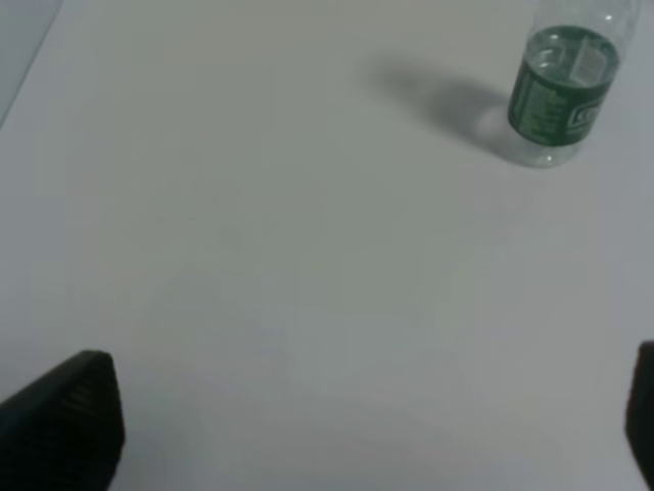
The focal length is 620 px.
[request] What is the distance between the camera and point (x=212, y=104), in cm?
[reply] around 49.8 centimeters
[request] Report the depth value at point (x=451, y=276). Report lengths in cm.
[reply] around 39.6 centimeters
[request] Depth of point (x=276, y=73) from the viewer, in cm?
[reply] around 52.0 centimeters
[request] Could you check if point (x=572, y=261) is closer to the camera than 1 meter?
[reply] yes
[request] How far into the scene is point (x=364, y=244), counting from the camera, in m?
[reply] around 0.413 meters
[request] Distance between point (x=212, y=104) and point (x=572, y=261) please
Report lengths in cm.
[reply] around 29.4 centimeters
